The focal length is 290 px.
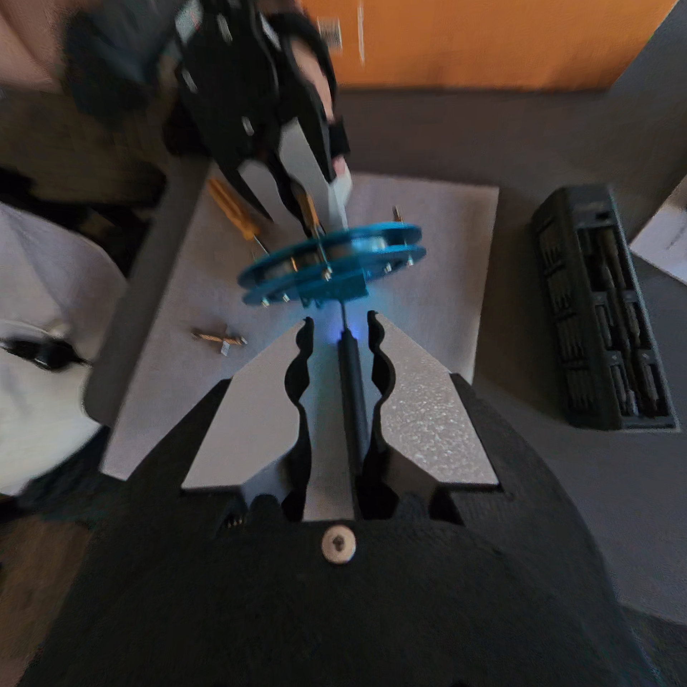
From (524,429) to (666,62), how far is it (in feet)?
1.19

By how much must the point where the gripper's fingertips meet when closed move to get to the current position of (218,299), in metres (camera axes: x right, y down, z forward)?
(-0.112, -0.027, 0.108)

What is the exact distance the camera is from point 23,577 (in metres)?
0.91

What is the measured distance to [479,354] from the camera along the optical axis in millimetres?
226

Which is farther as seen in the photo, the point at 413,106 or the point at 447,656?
the point at 413,106

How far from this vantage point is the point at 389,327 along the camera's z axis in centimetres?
12.0

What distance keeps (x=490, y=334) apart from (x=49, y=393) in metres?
0.43

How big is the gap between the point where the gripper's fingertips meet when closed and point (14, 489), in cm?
53.0

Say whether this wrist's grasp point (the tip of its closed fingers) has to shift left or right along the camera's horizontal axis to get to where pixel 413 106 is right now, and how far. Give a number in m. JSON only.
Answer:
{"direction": "right", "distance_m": 0.071}

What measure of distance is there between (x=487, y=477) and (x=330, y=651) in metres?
0.04

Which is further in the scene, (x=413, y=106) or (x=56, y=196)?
(x=56, y=196)

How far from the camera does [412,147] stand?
276 mm

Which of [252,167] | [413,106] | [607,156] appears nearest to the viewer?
[252,167]

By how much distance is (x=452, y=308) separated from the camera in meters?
0.23

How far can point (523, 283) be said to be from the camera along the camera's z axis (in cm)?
23.5

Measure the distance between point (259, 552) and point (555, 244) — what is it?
10.27 inches

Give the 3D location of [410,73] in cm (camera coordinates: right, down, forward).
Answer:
(6.5, -26.1, 27.9)

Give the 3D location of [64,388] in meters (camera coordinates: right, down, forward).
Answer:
(-0.295, 0.047, 0.305)

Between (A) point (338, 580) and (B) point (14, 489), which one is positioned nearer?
(A) point (338, 580)

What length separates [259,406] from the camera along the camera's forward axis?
0.08 meters

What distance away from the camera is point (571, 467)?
0.657 feet

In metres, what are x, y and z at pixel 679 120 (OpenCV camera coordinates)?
(0.292, -0.194, 0.250)

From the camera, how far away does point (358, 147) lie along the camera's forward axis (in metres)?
0.28

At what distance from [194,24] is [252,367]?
0.19 meters

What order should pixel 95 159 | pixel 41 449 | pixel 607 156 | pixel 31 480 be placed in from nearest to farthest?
pixel 607 156, pixel 41 449, pixel 31 480, pixel 95 159

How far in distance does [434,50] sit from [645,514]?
39.8 centimetres

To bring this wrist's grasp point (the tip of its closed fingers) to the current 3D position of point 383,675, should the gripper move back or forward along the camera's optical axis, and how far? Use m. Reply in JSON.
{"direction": "back", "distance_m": 0.116}
